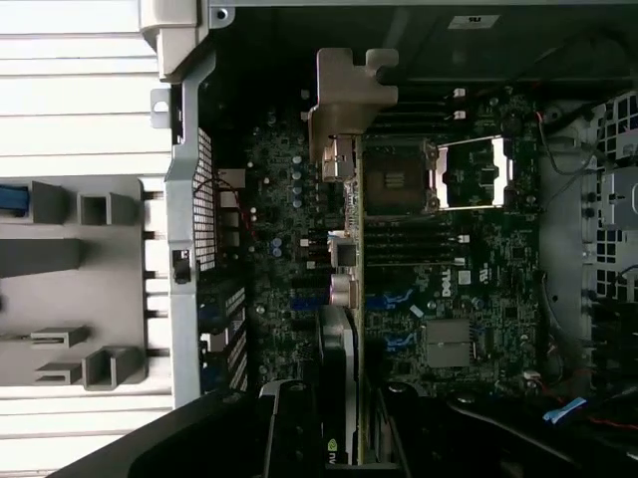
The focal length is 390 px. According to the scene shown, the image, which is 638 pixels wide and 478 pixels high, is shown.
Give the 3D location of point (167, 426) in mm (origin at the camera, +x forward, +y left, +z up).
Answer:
(85, 33, -40)

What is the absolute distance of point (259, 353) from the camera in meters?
0.379

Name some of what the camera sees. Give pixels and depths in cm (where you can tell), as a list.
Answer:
- gpu (337, 358): 13.1 cm
- pale end bracket (350, 95)

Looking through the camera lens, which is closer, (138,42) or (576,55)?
(576,55)

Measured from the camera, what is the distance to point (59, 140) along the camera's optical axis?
0.388 m

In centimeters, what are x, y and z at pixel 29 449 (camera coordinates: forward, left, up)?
(39.7, 29.5, -21.0)

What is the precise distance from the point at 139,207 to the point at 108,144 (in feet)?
0.232

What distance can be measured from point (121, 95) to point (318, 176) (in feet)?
0.705

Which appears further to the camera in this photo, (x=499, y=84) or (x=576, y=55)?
(x=499, y=84)

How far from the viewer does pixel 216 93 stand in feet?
0.932

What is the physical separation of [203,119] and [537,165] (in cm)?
31.2

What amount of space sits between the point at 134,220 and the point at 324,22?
0.851 feet

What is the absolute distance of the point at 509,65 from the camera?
13.36 inches

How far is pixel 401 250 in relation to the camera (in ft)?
1.232

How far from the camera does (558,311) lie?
0.394m

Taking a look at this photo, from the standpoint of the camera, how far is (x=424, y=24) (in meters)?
0.269

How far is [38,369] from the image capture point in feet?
1.208
